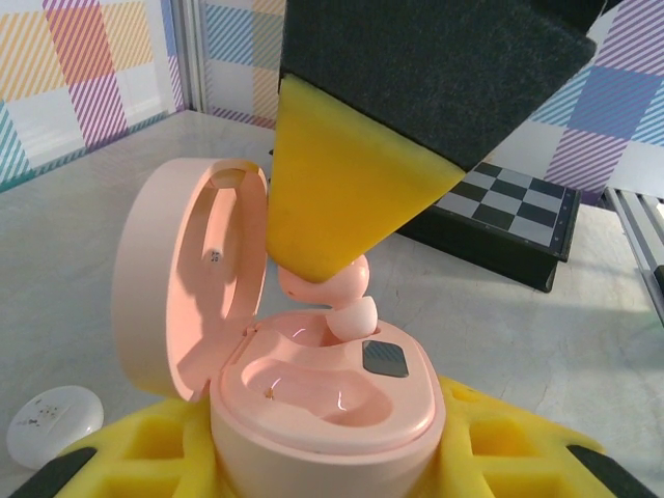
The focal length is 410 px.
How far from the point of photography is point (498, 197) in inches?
18.66

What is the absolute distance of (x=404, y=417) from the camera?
0.06 metres

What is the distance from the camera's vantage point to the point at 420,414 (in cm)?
6.2

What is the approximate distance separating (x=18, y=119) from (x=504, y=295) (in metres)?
0.60

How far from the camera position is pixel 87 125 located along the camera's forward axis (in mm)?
588

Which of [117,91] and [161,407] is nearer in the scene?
[161,407]

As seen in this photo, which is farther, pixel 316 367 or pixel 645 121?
pixel 645 121

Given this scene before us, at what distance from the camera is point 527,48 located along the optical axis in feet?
0.20

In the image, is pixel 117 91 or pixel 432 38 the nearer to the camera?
pixel 432 38

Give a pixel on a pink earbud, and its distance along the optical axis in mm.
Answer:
[333, 293], 90 mm

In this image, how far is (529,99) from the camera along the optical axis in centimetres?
6.5

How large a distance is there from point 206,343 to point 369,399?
37 millimetres

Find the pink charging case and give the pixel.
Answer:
(322,414)

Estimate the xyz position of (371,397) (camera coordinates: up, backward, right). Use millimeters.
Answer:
(-25, -68, 8)

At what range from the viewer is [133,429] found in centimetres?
6.6

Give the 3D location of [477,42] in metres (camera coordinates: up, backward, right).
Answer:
(0.032, -0.063, 0.023)

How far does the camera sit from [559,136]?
0.61m

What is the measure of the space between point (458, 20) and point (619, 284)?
0.47m
